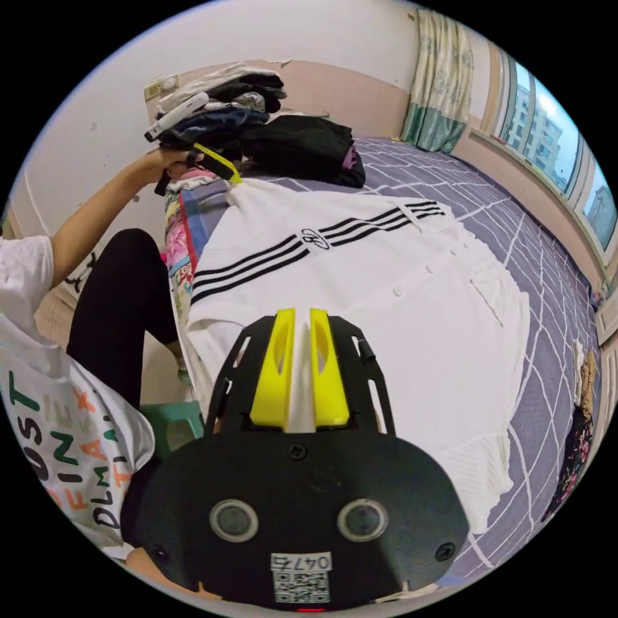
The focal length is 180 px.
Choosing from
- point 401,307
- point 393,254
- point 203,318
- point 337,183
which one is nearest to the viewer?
point 203,318

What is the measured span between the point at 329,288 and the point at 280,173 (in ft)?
1.395

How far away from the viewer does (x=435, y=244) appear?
29.5cm

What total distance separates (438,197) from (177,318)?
76.9 centimetres

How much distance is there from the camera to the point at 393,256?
0.275 meters

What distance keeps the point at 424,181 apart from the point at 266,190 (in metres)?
0.591

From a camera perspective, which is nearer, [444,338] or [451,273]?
[444,338]

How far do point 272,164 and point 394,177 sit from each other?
1.288ft

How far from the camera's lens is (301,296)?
230mm

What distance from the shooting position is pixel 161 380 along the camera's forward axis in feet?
2.207

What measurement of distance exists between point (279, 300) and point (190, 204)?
0.407 m

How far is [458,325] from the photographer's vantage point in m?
0.218

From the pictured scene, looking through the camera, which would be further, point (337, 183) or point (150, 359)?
point (150, 359)

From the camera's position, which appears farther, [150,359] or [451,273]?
[150,359]

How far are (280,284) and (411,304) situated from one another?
0.187m

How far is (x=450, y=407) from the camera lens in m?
0.167

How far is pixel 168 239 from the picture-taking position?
0.324 metres

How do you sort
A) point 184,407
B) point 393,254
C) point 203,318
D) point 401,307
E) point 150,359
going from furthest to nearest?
point 150,359 > point 184,407 > point 393,254 > point 401,307 > point 203,318

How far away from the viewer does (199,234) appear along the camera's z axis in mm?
297

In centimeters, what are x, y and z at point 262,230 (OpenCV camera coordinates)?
(-8.1, -14.4, 29.3)

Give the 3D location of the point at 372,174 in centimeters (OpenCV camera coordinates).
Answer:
(20.2, -44.2, 45.7)

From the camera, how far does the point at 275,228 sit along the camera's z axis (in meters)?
0.296

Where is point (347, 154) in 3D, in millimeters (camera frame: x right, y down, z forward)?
(108, -437, 382)
